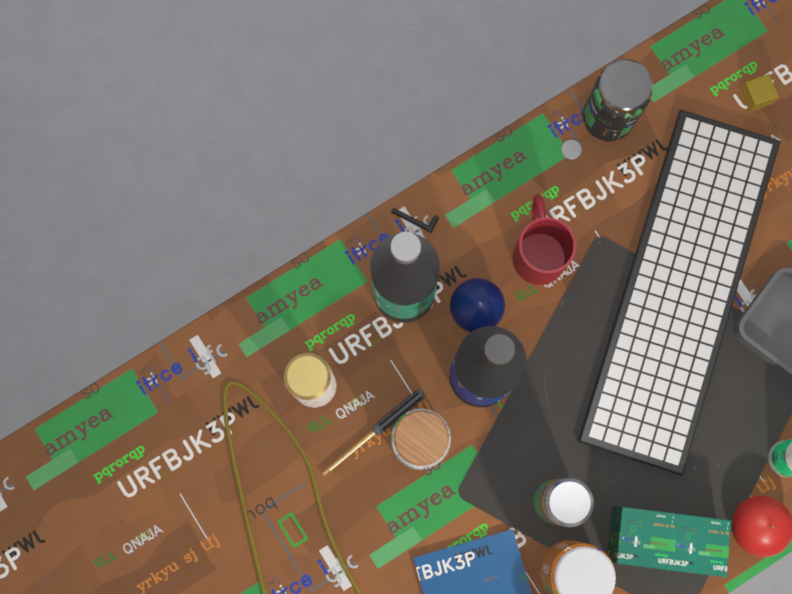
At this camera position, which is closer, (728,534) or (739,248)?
(728,534)

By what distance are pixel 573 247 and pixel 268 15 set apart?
0.989 meters

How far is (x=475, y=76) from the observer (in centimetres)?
227.1

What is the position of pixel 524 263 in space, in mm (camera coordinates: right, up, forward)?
(150, 40, 1523)

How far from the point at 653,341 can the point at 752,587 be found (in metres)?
0.766

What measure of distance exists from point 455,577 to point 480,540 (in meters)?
0.053

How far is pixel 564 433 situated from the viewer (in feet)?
5.144

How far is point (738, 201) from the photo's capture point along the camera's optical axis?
159.3cm

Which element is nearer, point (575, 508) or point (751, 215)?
point (575, 508)

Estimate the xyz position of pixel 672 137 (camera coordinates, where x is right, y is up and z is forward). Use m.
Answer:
(0.344, 0.198, 1.610)

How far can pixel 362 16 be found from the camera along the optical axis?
228.8 centimetres

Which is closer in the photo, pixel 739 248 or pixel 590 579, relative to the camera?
pixel 590 579

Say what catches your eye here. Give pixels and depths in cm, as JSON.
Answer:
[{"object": "can", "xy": [310, 380], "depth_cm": 144.5}, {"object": "bottle", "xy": [404, 276], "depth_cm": 136.5}]

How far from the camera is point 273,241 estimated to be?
2.227m

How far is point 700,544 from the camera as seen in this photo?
147.8 cm

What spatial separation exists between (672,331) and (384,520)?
416mm

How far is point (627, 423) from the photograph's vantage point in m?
1.553

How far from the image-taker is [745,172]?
5.245ft
